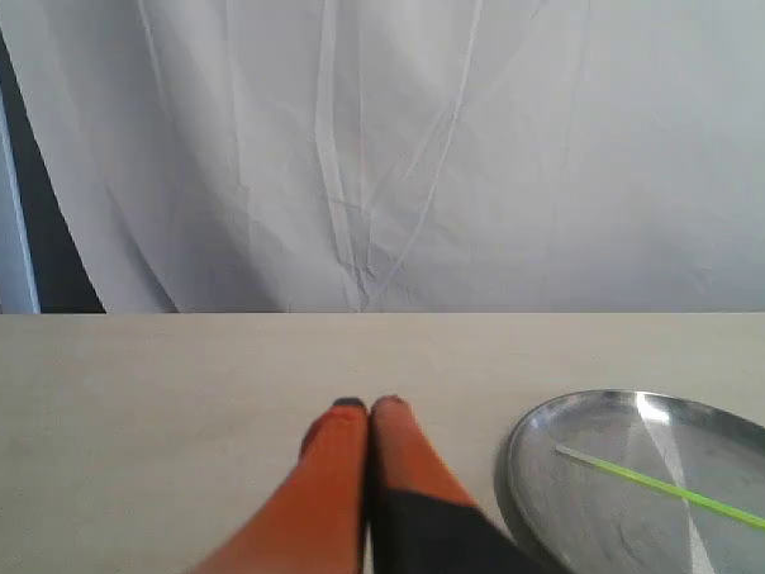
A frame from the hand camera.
the plate seen at (621, 534) left/right from fingers = 0.17 m to the right
the plate seen at (621, 534) along-axis offset from the jaw tips = 0.23 m
the plate seen at (621, 534) up/down from approach axis (gripper frame) = 0.24 m down
